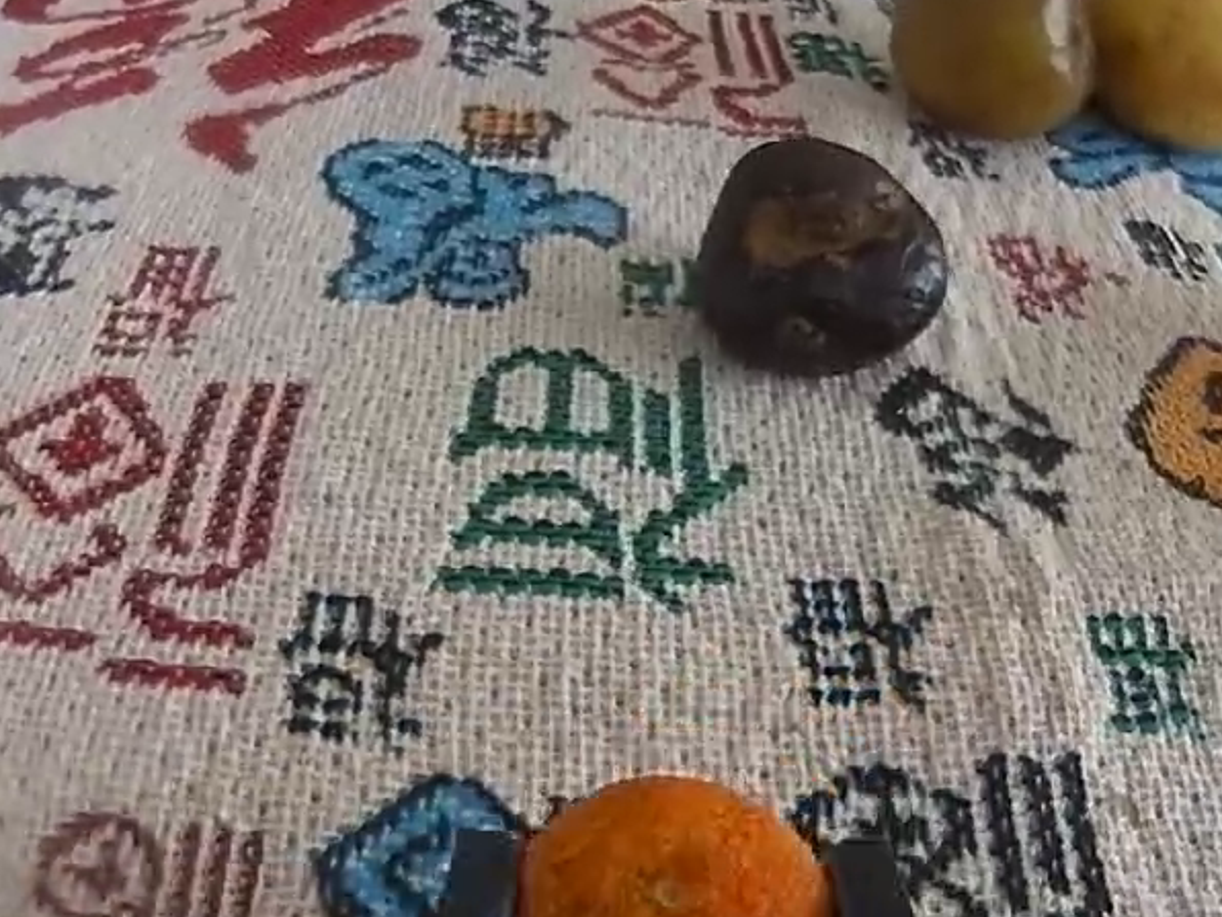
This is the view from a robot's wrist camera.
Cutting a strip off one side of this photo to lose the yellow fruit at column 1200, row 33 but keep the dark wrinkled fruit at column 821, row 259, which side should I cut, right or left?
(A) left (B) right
(B)
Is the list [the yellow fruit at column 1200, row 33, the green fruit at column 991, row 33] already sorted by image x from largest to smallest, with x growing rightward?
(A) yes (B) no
(A)
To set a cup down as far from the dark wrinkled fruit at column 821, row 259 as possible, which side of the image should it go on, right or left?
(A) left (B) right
(A)
